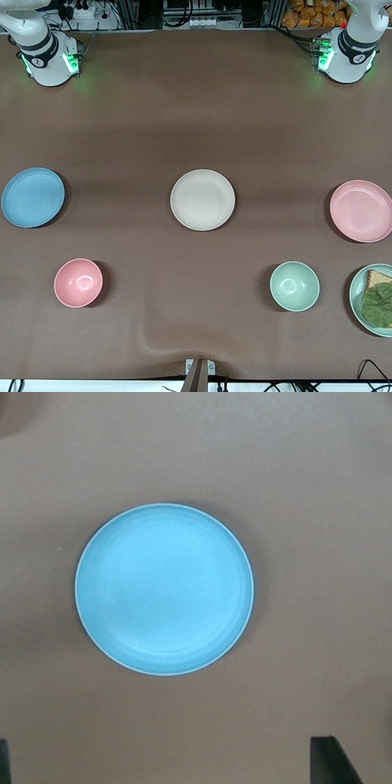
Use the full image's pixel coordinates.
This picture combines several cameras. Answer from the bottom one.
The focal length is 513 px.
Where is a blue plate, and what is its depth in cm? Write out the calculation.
Position in the image: (164, 589)
Opposite edges: (74, 590), (253, 590)
Size in pixels = 253 − 74 = 179 px
True size ≈ 20.1 cm
Depth = focal length × true size / size in pixels = 513 × 20.1 / 179 = 57.6 cm
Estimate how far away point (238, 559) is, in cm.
57.4
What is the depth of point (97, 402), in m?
0.546
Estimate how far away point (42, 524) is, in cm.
57.5
